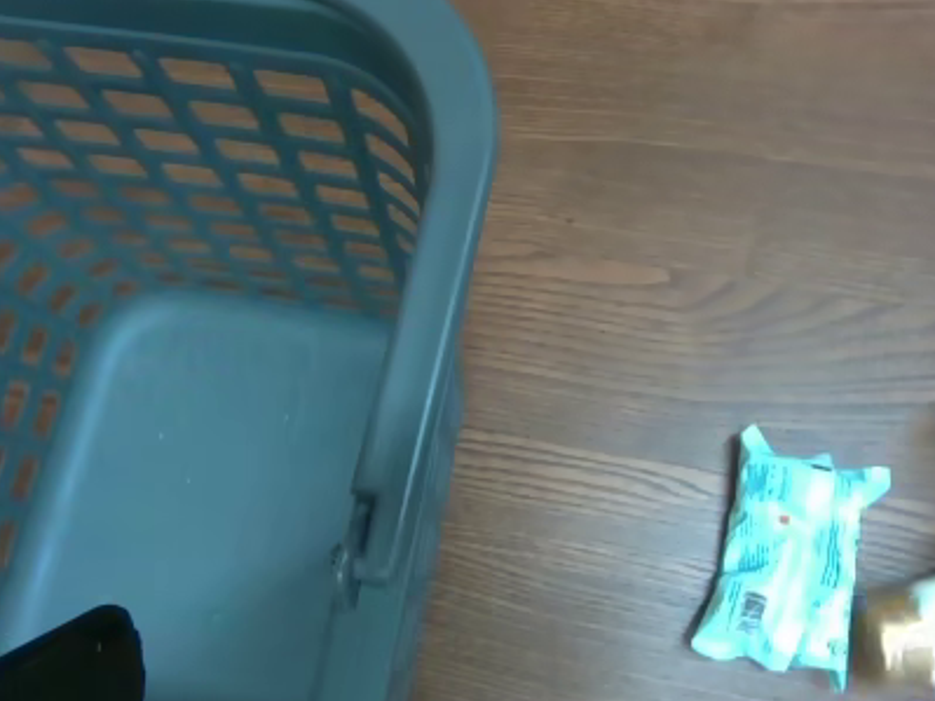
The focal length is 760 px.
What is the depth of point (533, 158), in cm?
50.8
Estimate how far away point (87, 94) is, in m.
0.28
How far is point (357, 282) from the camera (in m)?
0.40
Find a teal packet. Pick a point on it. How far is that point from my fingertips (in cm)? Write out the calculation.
Where the fingertips would meet: at (525, 652), depth ≈ 9.5 cm
Teal packet: at (776, 617), depth ≈ 39.8 cm
Ahead = object depth - fingertip depth = 39.8 - 9.5 = 30.3 cm
Right of the fingertips ≈ 12.9 cm
Down from the fingertips ≈ 9.0 cm
Distance = √(ahead² + right² + down²) = √(30.3² + 12.9² + 9.0²) = 34.1 cm
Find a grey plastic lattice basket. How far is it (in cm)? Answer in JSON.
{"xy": [137, 160], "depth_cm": 32.0}
